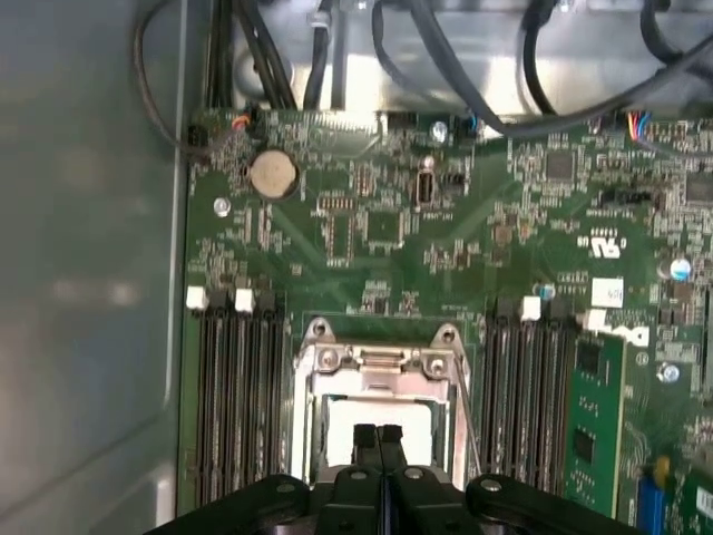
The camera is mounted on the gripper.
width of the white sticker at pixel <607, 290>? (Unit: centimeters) 1.3 cm
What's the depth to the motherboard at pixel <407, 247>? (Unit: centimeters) 19.2 cm
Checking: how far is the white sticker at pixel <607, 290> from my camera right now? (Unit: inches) 7.3 in
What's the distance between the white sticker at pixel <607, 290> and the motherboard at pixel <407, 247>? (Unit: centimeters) 8.7 cm
